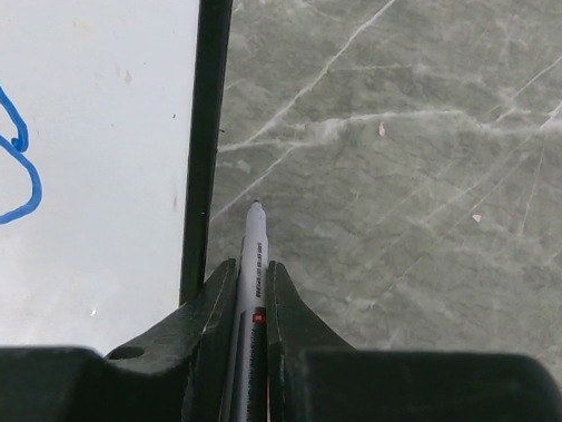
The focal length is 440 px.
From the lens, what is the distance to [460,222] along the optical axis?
0.261m

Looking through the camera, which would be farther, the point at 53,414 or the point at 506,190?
the point at 506,190

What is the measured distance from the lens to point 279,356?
7.5 centimetres

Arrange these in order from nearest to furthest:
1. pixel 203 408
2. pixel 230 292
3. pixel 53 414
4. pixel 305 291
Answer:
pixel 53 414 < pixel 203 408 < pixel 230 292 < pixel 305 291

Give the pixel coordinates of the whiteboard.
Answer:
(104,276)

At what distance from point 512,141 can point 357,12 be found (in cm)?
12.1

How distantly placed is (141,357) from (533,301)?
0.847 feet

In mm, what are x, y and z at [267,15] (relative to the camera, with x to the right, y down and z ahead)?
(-8, -117, 262)

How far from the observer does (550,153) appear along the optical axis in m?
0.267

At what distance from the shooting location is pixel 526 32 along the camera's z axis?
0.270m

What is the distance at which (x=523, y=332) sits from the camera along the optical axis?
0.852 ft

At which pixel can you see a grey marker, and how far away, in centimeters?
(255, 245), 15.3 centimeters

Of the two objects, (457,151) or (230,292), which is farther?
(457,151)

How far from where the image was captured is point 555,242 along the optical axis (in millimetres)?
264

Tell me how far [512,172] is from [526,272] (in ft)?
0.198

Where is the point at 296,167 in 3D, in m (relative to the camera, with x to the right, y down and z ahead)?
(0.009, -0.025, 0.257)

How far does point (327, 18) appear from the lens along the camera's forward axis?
264mm

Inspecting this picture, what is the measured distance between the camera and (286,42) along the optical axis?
0.857 feet

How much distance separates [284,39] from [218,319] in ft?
0.680
